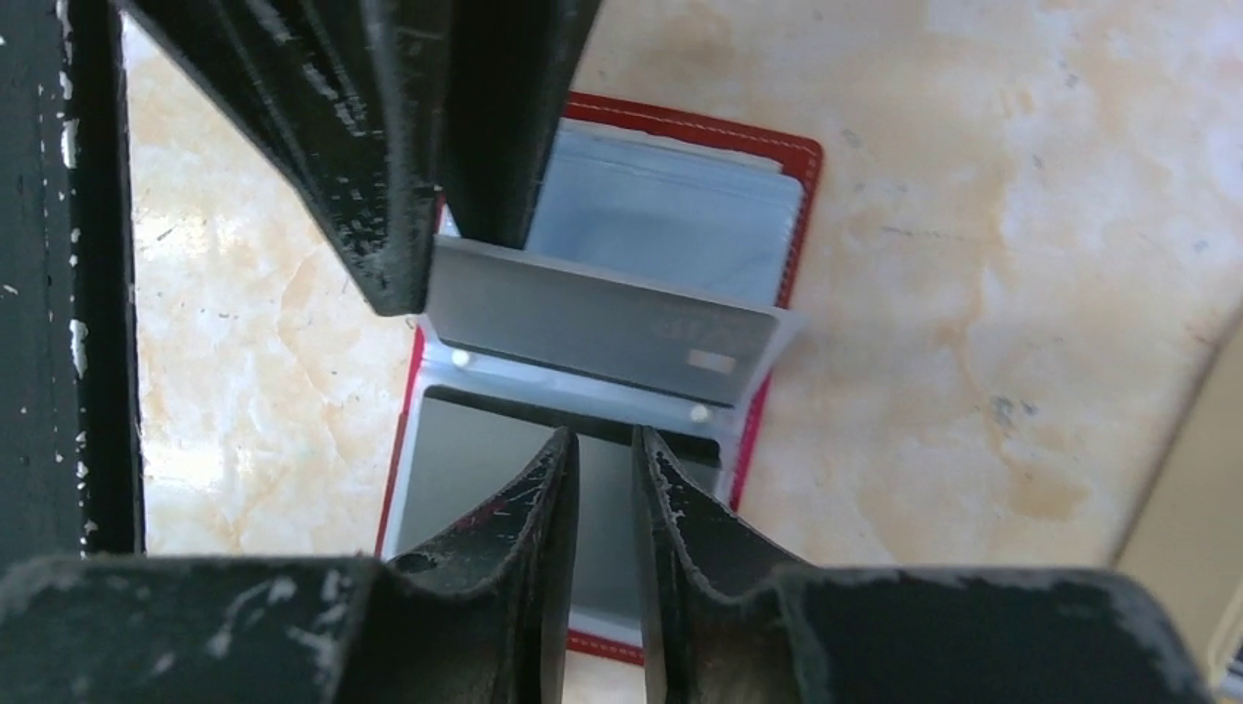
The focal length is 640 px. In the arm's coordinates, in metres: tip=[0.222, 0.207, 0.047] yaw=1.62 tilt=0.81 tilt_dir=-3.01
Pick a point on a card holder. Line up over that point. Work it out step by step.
Card holder: pixel (606, 330)
Going straight down, the gripper lands at: (615, 424)
Offset right in the picture ≈ -0.001 m
Offset up in the picture ≈ 0.026 m
Picture right, in the arm's axes = (cos(yaw), sin(yaw)) = (cos(1.62), sin(1.62)) = (-0.049, 0.999)
Picture up, in the arm's axes = (-sin(yaw), cos(yaw)) = (-0.999, -0.049)
Move = offset right × picture right + offset up × picture up = -0.001 × (-0.049, 0.999) + 0.026 × (-0.999, -0.049) = (-0.026, -0.002) m
New position = tip + move = (0.222, 0.207) + (-0.026, -0.002) = (0.196, 0.205) m
Distance to move = √((-0.026)² + (-0.002)²) = 0.026 m
Lined up before the move (within 0.02 m)? 0.026 ≥ 0.02, so no
